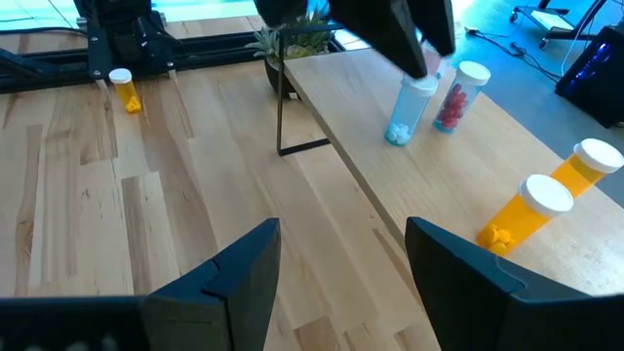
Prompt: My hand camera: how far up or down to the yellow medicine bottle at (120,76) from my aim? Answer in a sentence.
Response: In the wrist camera image, the vertical offset of the yellow medicine bottle at (120,76) from the gripper's pointing line is 33 mm up.

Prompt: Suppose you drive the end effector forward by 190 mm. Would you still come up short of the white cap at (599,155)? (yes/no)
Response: No

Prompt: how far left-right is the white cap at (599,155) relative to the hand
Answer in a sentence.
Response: Compared with the fingertips, the white cap at (599,155) sits off to the side by 174 mm to the right.

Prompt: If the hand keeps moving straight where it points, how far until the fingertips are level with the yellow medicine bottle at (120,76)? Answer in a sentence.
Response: In the gripper's forward direction, the gap from the tips to the yellow medicine bottle at (120,76) measures 347 mm.

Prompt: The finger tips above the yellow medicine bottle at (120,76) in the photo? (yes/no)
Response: No.

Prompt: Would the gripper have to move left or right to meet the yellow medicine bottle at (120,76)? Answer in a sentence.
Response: With the gripper as reference, the yellow medicine bottle at (120,76) sits to the left.

